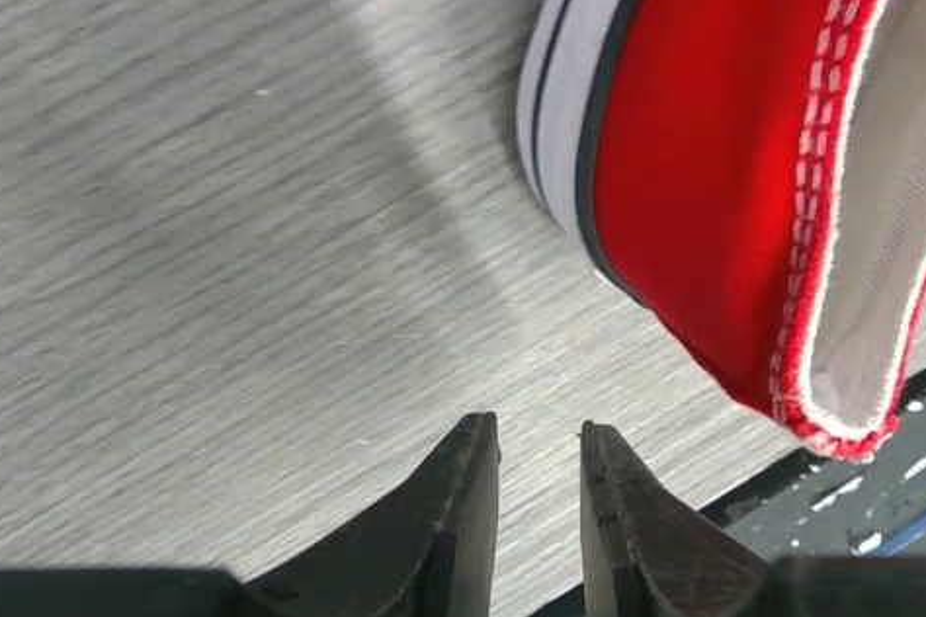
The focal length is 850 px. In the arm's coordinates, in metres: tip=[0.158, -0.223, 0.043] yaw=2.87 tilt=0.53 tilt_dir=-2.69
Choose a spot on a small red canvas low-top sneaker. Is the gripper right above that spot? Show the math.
Small red canvas low-top sneaker: at (809, 10)
Going straight down, the gripper lands at: (468, 340)
Gap right in the picture ≈ 0.026 m
Gap up in the picture ≈ 0.073 m
Picture right, in the arm's axes = (cos(yaw), sin(yaw)) = (cos(2.87), sin(2.87)) = (-0.963, 0.268)
Picture up, in the arm's axes = (-sin(yaw), cos(yaw)) = (-0.268, -0.963)
Move = gap right * picture right + gap up * picture up = 0.026 * (-0.963, 0.268) + 0.073 * (-0.268, -0.963) = (-0.045, -0.063) m
Goal = tip + move = (0.158, -0.223) + (-0.045, -0.063) = (0.113, -0.286) m
Length of the move = sqrt((-0.045)^2 + (-0.063)^2) = 0.077 m
Lined up (within 0.02 m)? 0.077 >= 0.02, so no
